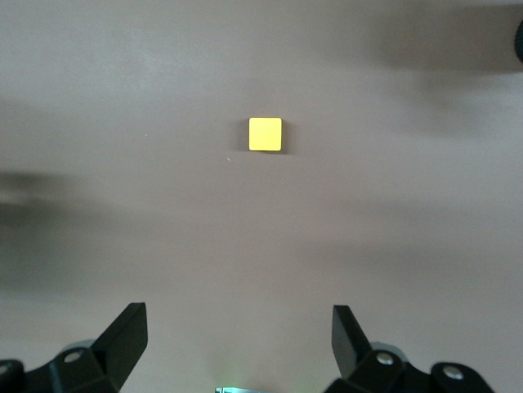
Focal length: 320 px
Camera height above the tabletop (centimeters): 54.3
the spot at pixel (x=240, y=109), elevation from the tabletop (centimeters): 0.0
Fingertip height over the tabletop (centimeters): 39.8
